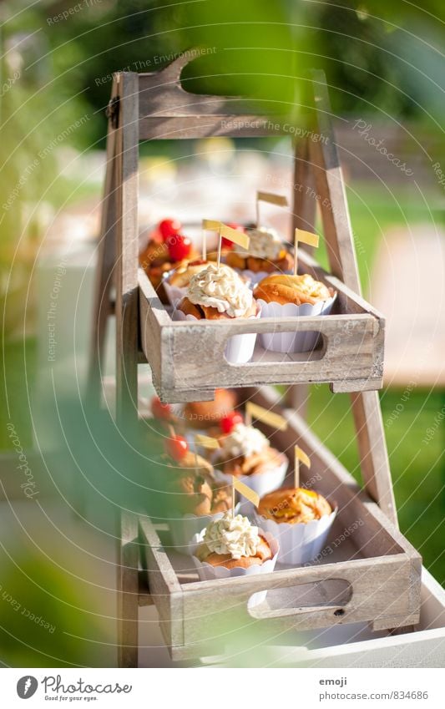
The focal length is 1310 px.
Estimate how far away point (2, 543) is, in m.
1.435
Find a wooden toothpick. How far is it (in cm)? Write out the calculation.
Pixel: (219, 248)
Edge pixels: (218, 270), (219, 224)
Apparent size = sqrt((219 - 218)**2 + (270 - 224)**2) = 46 px
Physical size ~ 4.0 cm
Distance from the camera = focal length * physical size / apparent size = 1310 * 4.0 / 46 = 113.9 cm
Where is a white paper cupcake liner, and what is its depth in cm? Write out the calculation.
Pixel: (238, 571)
Edge pixels: (194, 564), (274, 567)
Apparent size = sqrt((274 - 194)**2 + (567 - 564)**2) = 80 px
Physical size ~ 7.0 cm
Distance from the camera = focal length * physical size / apparent size = 1310 * 7.0 / 80 = 114.6 cm
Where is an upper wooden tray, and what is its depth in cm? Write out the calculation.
Pixel: (205, 346)
Edge pixels: (144, 351), (382, 342)
Apparent size = sqrt((382 - 144)**2 + (351 - 342)**2) = 238 px
Physical size ~ 19.9 cm
Distance from the camera = focal length * physical size / apparent size = 1310 * 19.9 / 238 = 109.5 cm
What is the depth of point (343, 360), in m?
1.107
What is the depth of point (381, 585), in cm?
115.6
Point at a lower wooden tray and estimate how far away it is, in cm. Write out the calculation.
Pixel: (292, 593)
Edge pixels: (157, 608), (407, 543)
Apparent size = sqrt((407 - 157)**2 + (608 - 543)**2) = 258 px
Physical size ~ 22.7 cm
Distance from the camera = focal length * physical size / apparent size = 1310 * 22.7 / 258 = 115.3 cm
